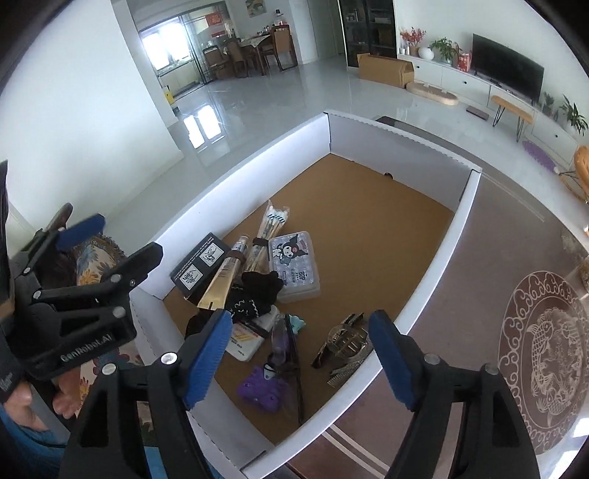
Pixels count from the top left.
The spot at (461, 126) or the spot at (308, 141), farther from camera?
The spot at (461, 126)
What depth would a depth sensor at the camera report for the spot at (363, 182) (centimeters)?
34.5 cm
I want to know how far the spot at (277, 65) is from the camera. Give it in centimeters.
302.8 cm
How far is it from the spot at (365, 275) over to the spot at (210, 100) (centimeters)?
379.0 cm
